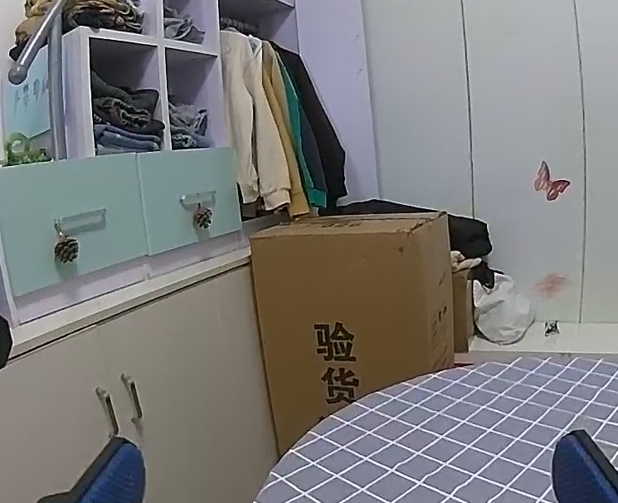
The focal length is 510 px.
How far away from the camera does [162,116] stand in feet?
3.93

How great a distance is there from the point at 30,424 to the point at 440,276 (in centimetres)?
98.8

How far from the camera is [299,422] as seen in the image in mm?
1331

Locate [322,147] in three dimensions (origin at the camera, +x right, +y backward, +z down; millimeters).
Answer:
(39, -1570, -324)

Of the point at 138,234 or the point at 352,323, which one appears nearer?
the point at 138,234

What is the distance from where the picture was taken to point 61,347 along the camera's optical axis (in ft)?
2.65

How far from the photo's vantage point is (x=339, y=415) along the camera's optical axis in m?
0.55

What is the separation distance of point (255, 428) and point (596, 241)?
124.9cm

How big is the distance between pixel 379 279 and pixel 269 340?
355 mm

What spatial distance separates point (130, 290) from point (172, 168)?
325 mm

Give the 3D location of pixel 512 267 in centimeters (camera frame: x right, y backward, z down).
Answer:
(70.3, -168.0, 4.9)

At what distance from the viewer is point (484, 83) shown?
1.61 metres

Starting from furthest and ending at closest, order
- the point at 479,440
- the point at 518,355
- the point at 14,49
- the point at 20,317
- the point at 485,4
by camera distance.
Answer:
the point at 485,4, the point at 518,355, the point at 14,49, the point at 20,317, the point at 479,440

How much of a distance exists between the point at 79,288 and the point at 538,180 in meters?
1.42

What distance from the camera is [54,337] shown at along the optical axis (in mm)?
795

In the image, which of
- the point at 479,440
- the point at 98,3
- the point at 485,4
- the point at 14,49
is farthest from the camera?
the point at 485,4

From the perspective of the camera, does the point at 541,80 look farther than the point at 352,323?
Yes

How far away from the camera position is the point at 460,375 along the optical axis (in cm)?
61.2

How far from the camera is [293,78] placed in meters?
1.58

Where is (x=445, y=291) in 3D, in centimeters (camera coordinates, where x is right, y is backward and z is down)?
(35.7, -130.3, 10.3)

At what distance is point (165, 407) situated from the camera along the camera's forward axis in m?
1.03

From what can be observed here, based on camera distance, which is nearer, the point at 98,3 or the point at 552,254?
the point at 98,3

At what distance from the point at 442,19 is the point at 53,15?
127.1cm
